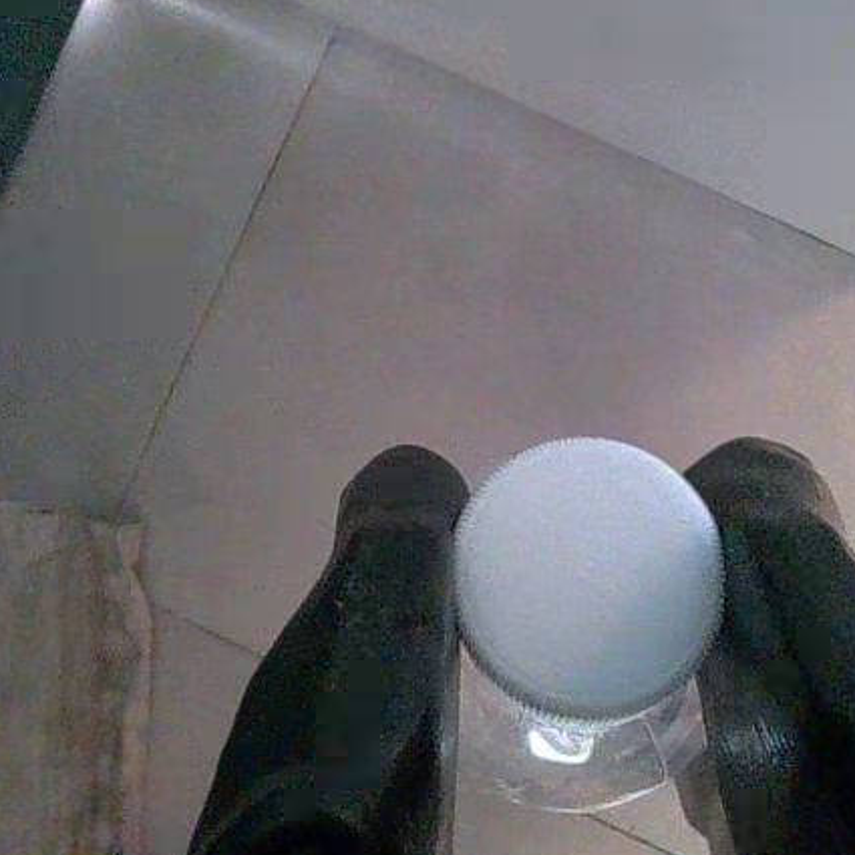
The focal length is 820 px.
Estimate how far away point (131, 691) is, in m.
0.69
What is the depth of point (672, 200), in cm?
65.3
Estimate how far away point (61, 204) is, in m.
0.70
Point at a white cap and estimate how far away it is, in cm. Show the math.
Pixel: (586, 544)
Opposite edges: (588, 439), (588, 719)
Apparent size = 719 − 439 = 280 px
Physical size ≈ 2.7 cm
Distance from the camera = focal length × physical size ÷ apparent size = 820 × 2.7 ÷ 280 = 7.9 cm
